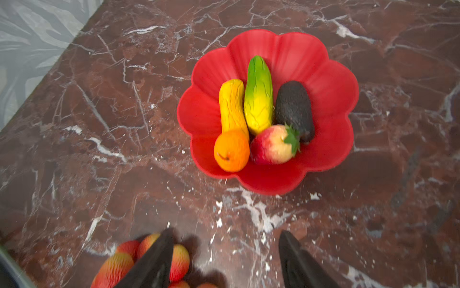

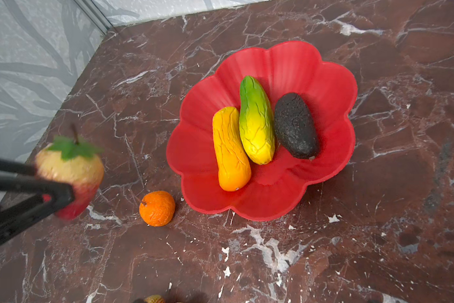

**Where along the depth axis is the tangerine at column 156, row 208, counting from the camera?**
Somewhere near 30.4 centimetres.

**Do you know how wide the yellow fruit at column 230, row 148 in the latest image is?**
The yellow fruit at column 230, row 148 in the latest image: about 3.7 centimetres.

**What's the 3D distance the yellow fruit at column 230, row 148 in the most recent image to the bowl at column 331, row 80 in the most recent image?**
About 15.3 centimetres.

